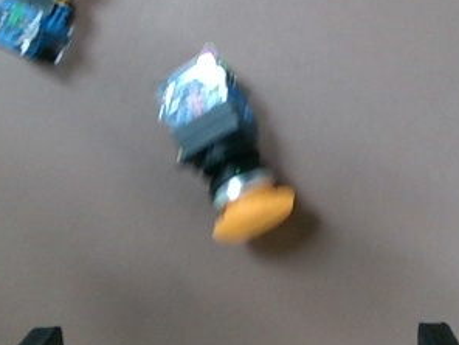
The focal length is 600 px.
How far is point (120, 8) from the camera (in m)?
0.329
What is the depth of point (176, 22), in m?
0.317
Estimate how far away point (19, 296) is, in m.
0.312
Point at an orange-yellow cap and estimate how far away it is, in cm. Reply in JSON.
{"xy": [265, 207], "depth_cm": 25.1}
